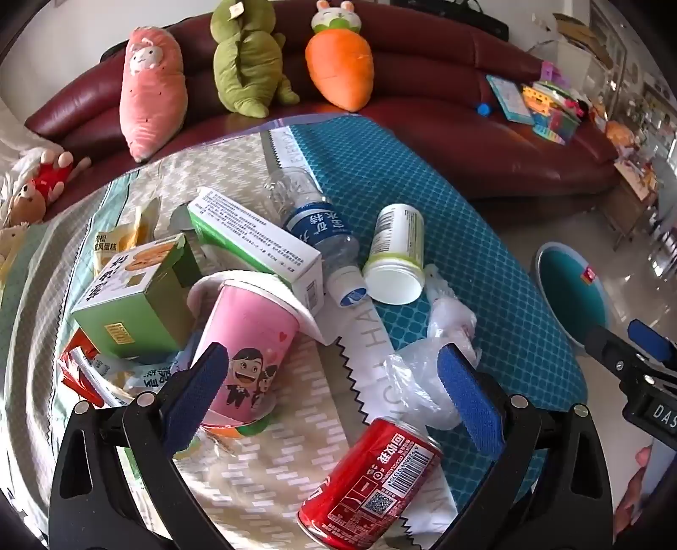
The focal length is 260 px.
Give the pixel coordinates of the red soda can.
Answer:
(372, 482)

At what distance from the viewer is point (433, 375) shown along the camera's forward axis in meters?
0.15

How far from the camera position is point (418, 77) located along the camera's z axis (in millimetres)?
824

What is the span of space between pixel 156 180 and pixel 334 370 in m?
0.46

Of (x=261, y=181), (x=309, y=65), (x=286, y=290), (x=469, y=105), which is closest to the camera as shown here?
(x=286, y=290)

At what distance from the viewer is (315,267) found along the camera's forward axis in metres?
0.18

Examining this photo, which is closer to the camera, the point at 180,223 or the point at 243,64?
the point at 180,223

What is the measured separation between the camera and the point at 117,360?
15.7 cm

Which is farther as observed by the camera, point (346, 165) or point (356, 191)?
point (346, 165)

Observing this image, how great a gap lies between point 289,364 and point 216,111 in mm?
911

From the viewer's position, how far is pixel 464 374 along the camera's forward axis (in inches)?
3.24

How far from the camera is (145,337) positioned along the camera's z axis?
0.522 feet

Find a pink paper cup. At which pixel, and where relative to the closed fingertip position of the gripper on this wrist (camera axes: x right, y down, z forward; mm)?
(250, 347), offset (-51, 11, 25)

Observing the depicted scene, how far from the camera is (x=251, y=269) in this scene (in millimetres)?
193

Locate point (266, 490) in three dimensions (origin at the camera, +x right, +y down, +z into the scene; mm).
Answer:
(-48, 162, 142)

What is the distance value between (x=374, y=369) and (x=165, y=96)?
3.149ft

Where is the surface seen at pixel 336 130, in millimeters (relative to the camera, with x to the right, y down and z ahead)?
(11, -285, 461)

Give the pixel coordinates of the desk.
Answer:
(487, 271)

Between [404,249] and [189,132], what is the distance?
0.81 meters

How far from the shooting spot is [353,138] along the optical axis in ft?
1.43
